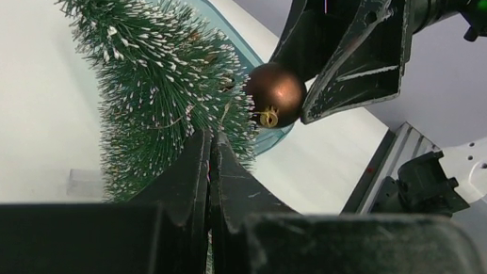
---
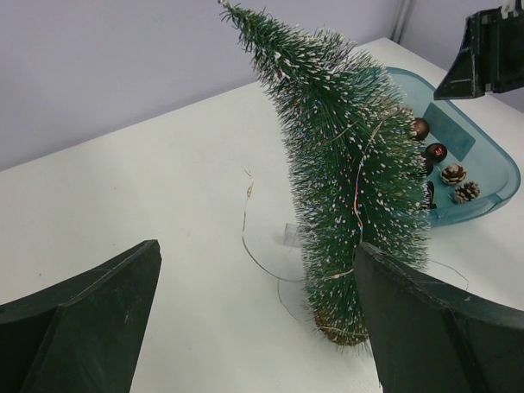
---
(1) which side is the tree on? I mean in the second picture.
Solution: Right.
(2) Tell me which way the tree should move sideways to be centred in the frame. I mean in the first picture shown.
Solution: Right.
